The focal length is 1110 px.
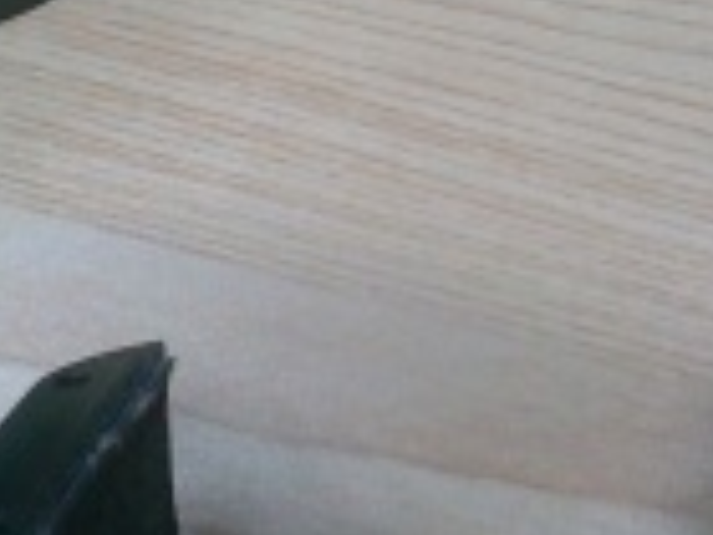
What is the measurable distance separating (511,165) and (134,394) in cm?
6.1

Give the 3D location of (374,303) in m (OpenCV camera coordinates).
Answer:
(0.002, 0.004, 0.120)

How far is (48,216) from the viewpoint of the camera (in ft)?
0.420

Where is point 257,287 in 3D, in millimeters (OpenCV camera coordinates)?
(-11, 2, 121)

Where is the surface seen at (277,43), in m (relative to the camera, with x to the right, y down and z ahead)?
(-0.010, -0.028, 0.144)

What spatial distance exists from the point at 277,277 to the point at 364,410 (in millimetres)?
19

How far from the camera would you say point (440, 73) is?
0.139m

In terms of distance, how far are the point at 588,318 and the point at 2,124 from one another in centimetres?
7.3

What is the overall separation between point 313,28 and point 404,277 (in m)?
0.041

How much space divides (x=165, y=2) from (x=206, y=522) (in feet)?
0.240

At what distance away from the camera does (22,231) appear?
12.7 cm

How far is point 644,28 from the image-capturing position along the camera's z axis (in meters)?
0.142

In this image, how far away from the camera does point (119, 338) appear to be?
118 millimetres

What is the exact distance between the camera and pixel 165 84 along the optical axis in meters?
0.140

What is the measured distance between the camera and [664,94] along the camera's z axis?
5.33 inches

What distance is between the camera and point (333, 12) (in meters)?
0.147

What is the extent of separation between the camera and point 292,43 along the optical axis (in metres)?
0.144
